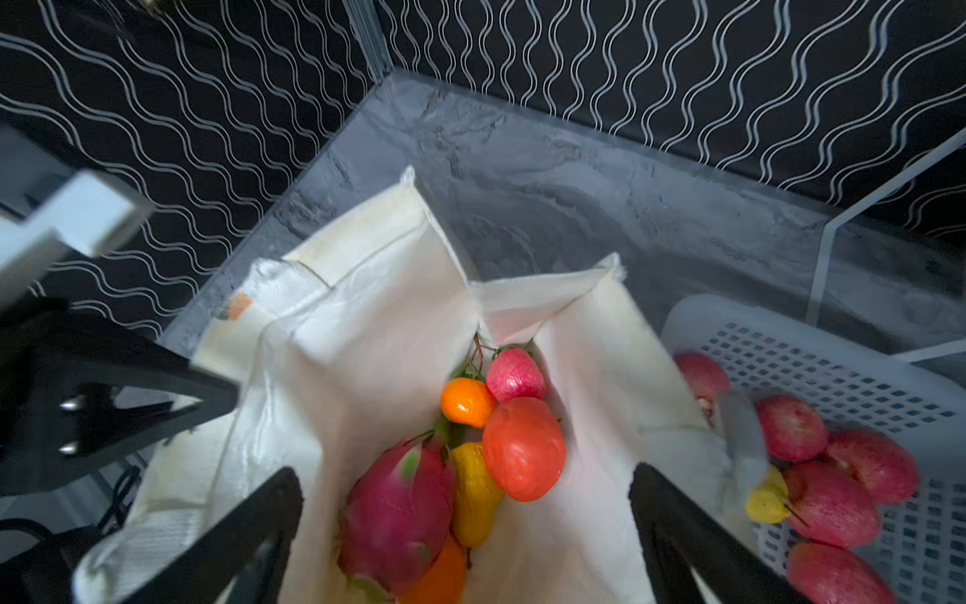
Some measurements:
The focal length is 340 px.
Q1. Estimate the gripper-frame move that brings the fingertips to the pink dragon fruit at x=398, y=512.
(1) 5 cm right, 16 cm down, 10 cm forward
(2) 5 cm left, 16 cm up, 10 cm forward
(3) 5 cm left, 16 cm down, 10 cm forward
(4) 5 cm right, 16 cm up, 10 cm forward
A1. (3) 5 cm left, 16 cm down, 10 cm forward

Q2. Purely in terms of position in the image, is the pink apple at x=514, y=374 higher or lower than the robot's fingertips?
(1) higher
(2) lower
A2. (1) higher

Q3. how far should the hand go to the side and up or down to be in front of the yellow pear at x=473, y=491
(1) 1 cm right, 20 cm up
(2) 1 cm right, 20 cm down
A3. (2) 1 cm right, 20 cm down

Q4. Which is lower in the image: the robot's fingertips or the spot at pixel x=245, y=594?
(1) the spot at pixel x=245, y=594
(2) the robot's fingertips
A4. (1) the spot at pixel x=245, y=594

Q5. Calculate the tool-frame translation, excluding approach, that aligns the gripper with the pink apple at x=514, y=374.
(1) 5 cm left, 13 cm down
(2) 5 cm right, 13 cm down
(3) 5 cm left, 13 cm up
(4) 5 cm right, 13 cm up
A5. (2) 5 cm right, 13 cm down

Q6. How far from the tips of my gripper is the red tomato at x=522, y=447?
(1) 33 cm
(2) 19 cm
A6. (2) 19 cm

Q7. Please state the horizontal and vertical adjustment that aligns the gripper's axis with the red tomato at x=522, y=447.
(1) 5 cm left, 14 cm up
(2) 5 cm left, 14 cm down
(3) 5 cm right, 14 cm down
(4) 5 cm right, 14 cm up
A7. (3) 5 cm right, 14 cm down

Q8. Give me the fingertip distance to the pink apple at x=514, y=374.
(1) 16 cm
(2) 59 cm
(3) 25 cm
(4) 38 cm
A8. (3) 25 cm

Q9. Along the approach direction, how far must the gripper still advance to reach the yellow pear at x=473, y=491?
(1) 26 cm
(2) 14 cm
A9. (2) 14 cm

